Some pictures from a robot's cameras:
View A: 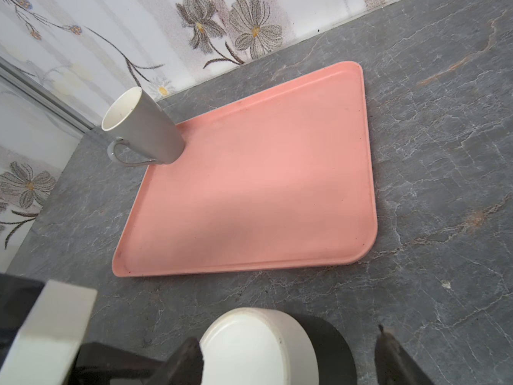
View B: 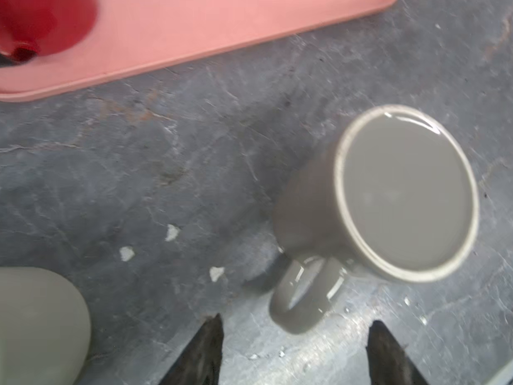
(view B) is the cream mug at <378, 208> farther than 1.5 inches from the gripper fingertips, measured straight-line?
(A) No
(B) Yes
B
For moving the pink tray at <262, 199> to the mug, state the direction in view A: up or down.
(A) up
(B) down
A
